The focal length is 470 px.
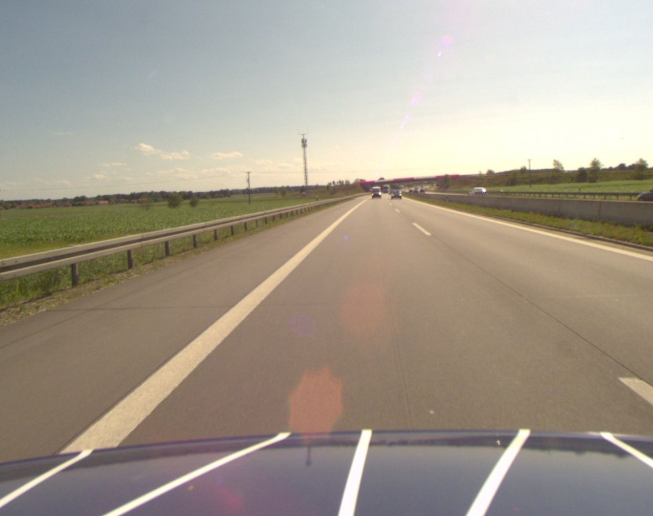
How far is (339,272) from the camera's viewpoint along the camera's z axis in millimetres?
9853

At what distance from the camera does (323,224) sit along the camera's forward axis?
76.6 ft

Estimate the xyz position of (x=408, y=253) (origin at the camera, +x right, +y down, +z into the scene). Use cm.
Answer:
(216, -12, 1195)

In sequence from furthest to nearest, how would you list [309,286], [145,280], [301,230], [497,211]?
[497,211] → [301,230] → [145,280] → [309,286]

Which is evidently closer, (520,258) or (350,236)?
(520,258)

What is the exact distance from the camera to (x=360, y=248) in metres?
13.4

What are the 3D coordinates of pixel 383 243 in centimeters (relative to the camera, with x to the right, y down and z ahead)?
(185, -48, 1461)

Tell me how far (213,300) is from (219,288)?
89 centimetres

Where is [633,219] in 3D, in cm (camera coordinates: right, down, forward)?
(931, -116, 1330)

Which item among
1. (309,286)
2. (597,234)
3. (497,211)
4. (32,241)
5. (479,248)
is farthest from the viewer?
(32,241)

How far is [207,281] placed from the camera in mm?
9531

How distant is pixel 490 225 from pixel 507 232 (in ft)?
9.97

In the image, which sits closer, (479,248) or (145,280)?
(145,280)

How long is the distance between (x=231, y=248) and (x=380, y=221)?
11381 mm

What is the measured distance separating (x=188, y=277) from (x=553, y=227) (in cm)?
1289

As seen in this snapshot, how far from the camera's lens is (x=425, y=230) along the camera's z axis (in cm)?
1814

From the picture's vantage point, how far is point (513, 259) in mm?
10331

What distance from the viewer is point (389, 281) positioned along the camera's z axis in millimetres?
8665

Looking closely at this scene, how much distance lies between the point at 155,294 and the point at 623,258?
9.61m

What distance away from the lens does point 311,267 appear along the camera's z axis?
34.9 feet

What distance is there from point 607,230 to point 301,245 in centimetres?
956

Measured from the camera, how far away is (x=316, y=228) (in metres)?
21.0
